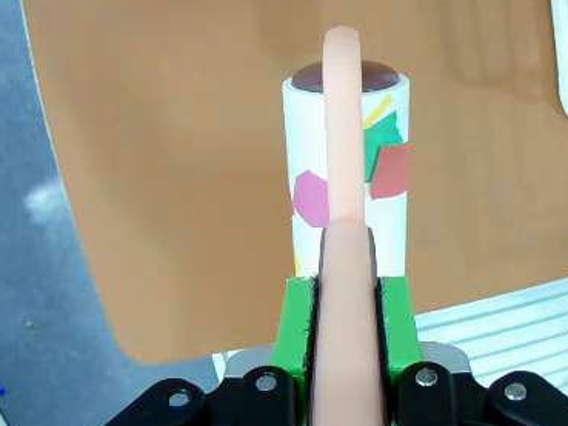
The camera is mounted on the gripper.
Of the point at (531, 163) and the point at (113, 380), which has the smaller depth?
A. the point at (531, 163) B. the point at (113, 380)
A

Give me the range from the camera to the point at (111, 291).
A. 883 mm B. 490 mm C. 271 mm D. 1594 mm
B

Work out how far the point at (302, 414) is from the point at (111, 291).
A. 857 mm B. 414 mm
B

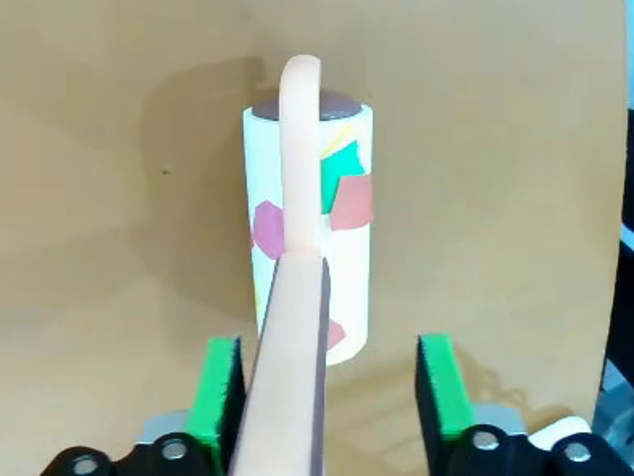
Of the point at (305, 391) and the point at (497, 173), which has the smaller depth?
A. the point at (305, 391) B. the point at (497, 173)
A

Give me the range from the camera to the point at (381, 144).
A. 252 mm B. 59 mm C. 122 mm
A

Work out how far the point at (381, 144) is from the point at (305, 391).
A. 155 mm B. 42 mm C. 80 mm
A

